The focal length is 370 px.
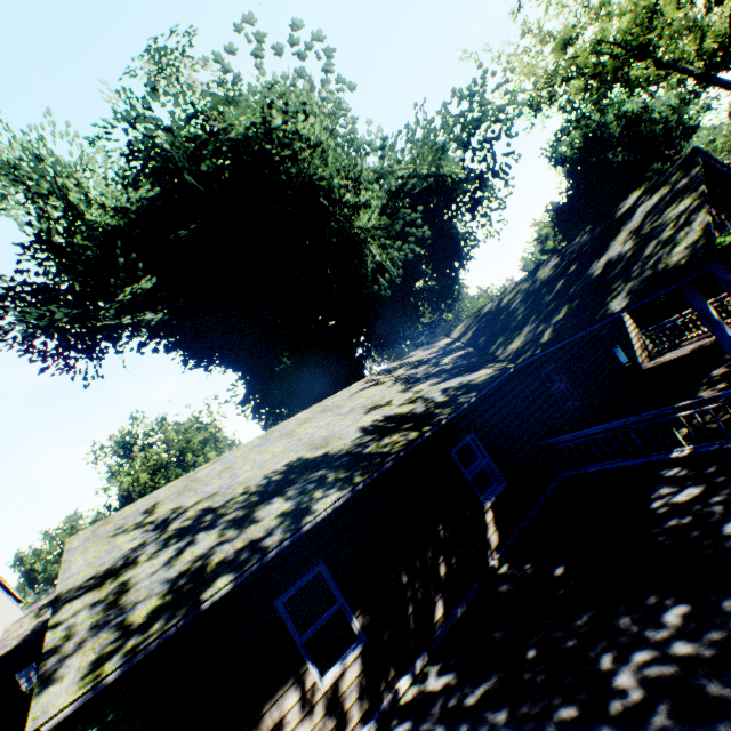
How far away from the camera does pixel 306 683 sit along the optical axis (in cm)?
593

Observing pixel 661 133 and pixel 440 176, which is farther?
pixel 661 133

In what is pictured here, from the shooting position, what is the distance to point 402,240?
22625 mm

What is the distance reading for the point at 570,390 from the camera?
489 inches

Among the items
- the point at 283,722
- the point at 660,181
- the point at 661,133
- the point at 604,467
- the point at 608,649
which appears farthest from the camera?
the point at 661,133

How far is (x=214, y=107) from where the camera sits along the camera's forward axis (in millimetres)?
16938

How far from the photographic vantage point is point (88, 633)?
4.94 m

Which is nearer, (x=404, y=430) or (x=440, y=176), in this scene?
(x=404, y=430)

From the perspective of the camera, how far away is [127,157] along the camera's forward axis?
17844mm

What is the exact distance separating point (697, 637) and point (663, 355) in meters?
14.0

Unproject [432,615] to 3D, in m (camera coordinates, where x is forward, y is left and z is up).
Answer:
(7.27, -1.33, -4.97)

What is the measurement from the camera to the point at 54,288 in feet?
55.8

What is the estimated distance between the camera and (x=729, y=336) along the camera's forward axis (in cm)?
669

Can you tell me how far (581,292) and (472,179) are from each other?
13976 mm

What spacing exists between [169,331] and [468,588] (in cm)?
1924

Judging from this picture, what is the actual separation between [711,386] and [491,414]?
6.13m

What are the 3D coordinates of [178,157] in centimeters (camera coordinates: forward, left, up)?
(1700, 869, 970)

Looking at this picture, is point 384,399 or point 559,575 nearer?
point 559,575

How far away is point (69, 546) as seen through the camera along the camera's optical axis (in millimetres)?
8594

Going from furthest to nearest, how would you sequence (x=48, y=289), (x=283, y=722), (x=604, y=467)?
(x=48, y=289) → (x=604, y=467) → (x=283, y=722)

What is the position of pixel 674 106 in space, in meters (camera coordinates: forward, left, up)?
(65.56, -55.42, 46.41)

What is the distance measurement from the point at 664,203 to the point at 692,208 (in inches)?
54.4

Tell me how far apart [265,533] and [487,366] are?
7.20 m
